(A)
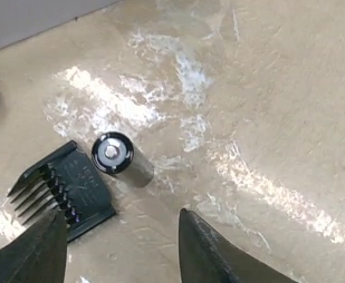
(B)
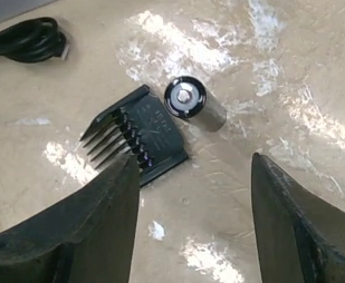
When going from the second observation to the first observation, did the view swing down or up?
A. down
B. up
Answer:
B
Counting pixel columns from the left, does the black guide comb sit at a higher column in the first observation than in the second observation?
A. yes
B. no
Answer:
B
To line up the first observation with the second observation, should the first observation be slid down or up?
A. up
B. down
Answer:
A
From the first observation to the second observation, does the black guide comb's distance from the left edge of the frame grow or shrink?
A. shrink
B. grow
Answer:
B
